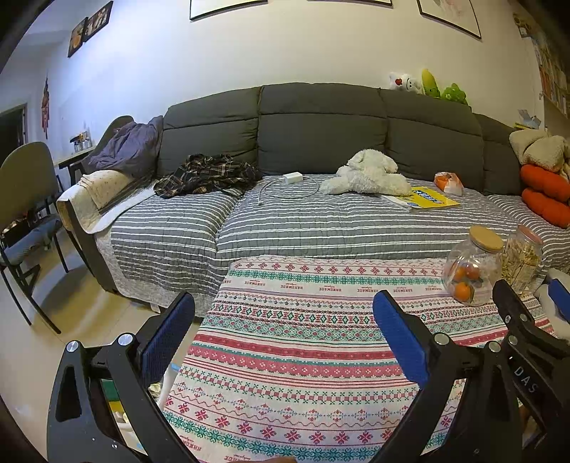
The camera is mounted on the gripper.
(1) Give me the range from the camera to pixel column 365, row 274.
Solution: I'd say 407 millimetres.
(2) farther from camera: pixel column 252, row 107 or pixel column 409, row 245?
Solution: The farther one is pixel column 252, row 107.
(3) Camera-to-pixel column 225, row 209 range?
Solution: I'd estimate 659 millimetres.
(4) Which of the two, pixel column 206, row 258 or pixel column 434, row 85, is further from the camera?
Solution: Pixel column 434, row 85.
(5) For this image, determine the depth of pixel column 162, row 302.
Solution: Depth: 650 millimetres.
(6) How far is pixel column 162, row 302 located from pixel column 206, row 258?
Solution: That's roughly 320 millimetres.
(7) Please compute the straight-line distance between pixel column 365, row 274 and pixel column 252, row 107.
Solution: 890 millimetres
